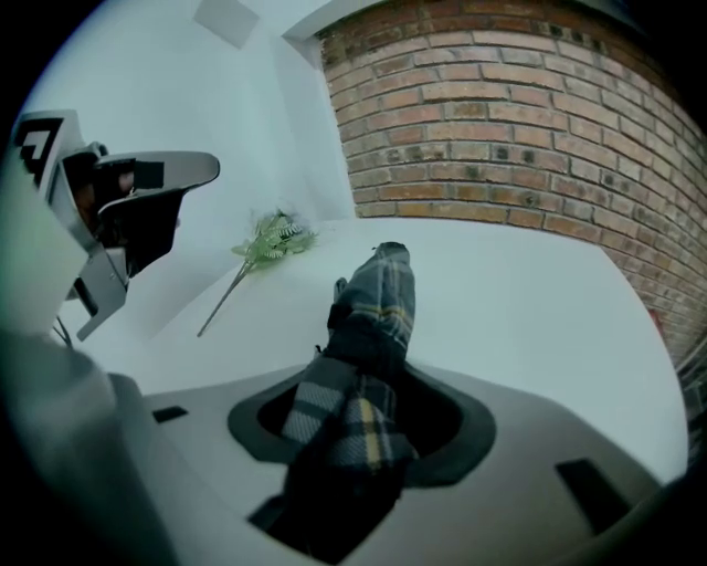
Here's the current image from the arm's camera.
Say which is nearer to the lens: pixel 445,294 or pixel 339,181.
Pixel 445,294
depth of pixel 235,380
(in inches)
4.9 in
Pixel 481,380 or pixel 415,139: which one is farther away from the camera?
Pixel 415,139
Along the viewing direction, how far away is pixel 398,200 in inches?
21.5 in
